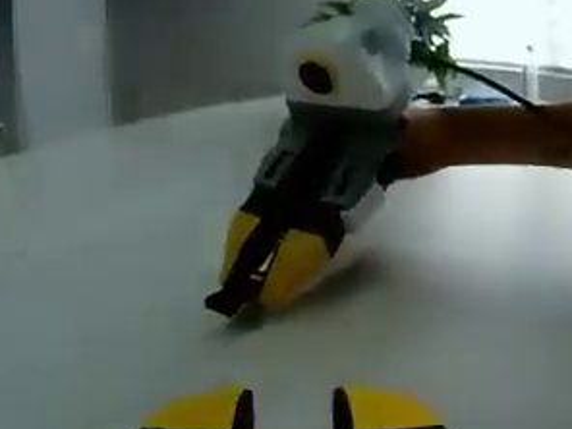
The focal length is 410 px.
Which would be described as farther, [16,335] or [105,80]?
[105,80]

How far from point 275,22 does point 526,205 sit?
8.571 feet

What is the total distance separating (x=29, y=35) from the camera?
2.490 m

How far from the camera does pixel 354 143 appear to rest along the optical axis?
0.923 feet

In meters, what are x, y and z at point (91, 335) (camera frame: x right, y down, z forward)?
(-0.118, 0.075, 0.223)

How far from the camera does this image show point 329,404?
6.92 inches

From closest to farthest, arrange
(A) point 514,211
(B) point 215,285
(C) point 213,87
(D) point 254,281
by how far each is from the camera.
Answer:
(D) point 254,281 → (B) point 215,285 → (A) point 514,211 → (C) point 213,87

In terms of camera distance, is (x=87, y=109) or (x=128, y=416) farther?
(x=87, y=109)

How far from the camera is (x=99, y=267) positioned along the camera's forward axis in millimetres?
302

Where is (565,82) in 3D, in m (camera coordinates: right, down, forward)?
(1.549, -0.712, 1.791)

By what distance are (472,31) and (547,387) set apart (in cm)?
237.4

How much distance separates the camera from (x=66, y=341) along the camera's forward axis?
0.215m

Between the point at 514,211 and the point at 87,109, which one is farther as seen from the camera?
the point at 87,109

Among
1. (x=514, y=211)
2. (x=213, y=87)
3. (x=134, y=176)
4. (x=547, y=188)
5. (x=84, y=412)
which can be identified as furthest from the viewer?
(x=213, y=87)

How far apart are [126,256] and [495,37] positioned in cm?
235.0

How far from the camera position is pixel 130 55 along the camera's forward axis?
3.545 metres

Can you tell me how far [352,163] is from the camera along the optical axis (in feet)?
0.896

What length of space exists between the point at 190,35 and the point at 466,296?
332.5 centimetres

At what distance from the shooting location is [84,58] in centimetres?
296.7

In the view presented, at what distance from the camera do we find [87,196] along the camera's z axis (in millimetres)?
477

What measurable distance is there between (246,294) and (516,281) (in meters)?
0.191

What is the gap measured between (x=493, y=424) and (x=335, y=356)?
91 millimetres

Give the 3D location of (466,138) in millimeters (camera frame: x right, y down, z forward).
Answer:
(138, -57, 288)
